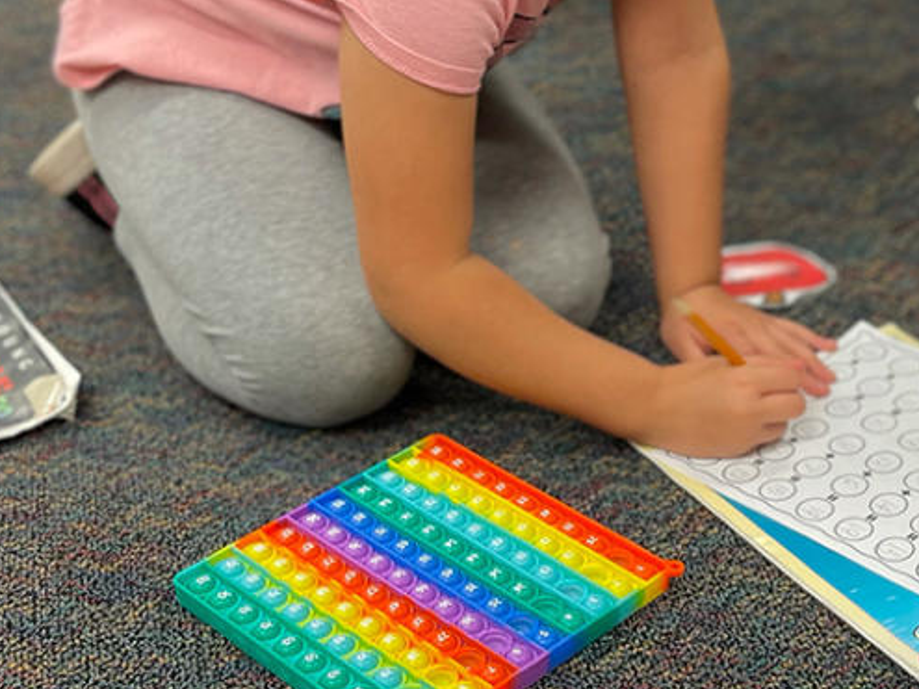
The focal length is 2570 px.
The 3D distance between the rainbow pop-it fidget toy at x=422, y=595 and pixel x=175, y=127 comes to 0.4 meters.
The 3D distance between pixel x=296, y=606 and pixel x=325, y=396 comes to 0.2 meters.
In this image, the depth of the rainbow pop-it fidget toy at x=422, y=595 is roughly 1.3 meters.
